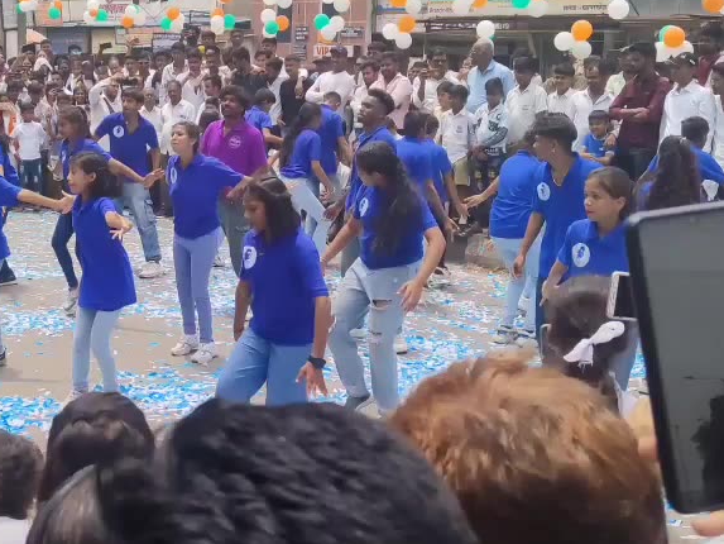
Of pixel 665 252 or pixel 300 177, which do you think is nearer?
pixel 665 252

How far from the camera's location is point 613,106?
10.6 metres

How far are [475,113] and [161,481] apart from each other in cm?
1093

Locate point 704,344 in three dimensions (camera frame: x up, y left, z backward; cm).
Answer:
(-8, -36, -126)

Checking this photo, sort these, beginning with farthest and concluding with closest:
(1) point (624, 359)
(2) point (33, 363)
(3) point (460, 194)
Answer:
1. (3) point (460, 194)
2. (2) point (33, 363)
3. (1) point (624, 359)

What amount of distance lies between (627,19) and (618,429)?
21.8 metres

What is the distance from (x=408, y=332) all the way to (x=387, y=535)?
7.38 meters

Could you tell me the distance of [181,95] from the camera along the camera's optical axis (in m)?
13.8

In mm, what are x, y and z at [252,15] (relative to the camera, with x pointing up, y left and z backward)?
(7351, 3131, -30826)

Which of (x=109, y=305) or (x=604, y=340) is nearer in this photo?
(x=604, y=340)

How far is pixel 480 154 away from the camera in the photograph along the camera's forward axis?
11511 millimetres

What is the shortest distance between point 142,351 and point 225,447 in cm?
688

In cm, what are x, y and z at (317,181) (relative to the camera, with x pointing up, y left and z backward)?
(78, 38, -941)

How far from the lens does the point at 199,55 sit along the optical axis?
16025mm

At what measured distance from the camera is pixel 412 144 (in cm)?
806

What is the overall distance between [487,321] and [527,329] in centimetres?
79

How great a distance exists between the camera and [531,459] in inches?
56.2

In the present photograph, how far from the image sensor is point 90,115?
47.9 ft

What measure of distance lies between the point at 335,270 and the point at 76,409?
7.58 m

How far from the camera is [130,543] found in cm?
107

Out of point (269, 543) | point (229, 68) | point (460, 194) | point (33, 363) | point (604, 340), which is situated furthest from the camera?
point (229, 68)

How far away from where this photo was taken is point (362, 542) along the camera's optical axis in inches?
41.0

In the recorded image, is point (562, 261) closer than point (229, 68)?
Yes
